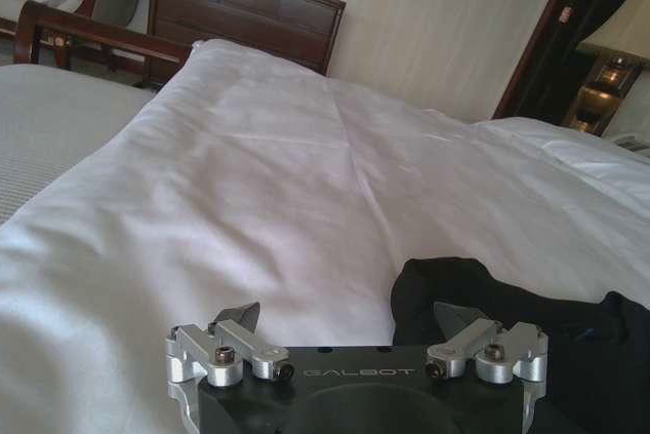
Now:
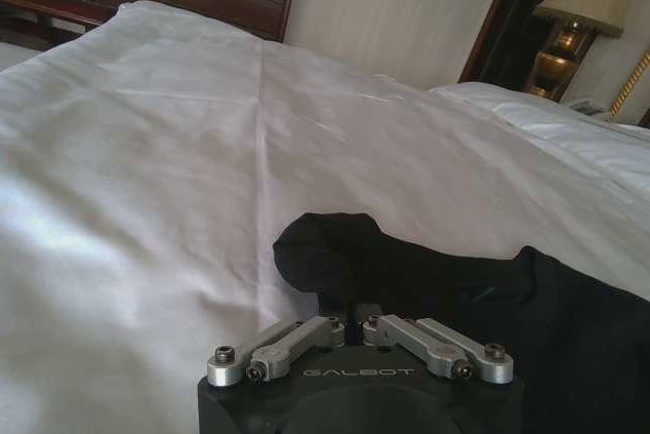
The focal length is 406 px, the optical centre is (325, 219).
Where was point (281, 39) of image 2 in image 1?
[325, 69]
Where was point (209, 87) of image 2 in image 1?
[303, 131]
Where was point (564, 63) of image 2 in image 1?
[607, 97]
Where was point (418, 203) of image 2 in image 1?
[505, 246]
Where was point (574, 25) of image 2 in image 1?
[619, 60]
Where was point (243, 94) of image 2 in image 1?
[334, 138]
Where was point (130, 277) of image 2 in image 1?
[316, 310]
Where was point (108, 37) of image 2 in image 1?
[203, 80]
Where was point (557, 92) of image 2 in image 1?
[599, 126]
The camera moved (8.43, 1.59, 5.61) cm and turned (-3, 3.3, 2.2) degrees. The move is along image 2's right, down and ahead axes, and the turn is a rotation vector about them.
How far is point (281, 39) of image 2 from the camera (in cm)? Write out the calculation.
In image 1: (325, 69)
Lens distortion: small
With the camera's turn undone = (325, 69) rotated by (3, -3.3, -2.2) degrees = (295, 45)
Shift in x = 295 - 281 = 14 px
Pixels from centre = 295 - 325 = -30 px
Depth = (focal length * move right - pixels from centre * move ahead) / shift = (406 * 8.43 - (-30) * 5.61) / 14 = (3422.58 - (-168.3)) / 14 = 3590.88 / 14 = 256.5 cm
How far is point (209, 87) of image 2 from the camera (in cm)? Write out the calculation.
In image 1: (303, 131)
Lens distortion: small
With the camera's turn undone = (303, 131) rotated by (3, -3.3, -2.2) degrees = (275, 109)
Shift in x = 275 - 209 = 66 px
Pixels from centre = 275 - 325 = -50 px
Depth = (focal length * move right - pixels from centre * move ahead) / shift = (406 * 8.43 - (-50) * 5.61) / 66 = (3422.58 - (-280.5)) / 66 = 3703.08 / 66 = 56.1 cm
